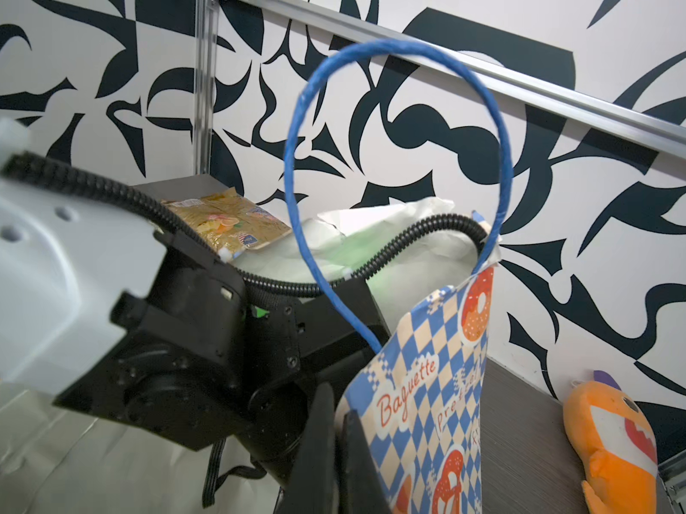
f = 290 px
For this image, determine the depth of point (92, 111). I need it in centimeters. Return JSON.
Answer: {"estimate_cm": 58.3}
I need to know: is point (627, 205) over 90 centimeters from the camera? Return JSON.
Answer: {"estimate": false}
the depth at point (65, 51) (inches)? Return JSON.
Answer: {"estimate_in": 20.2}
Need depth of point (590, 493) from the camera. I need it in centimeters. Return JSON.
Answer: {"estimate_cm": 34.8}
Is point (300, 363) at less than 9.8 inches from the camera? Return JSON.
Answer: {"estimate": true}
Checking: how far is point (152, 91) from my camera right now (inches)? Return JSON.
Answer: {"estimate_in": 25.4}
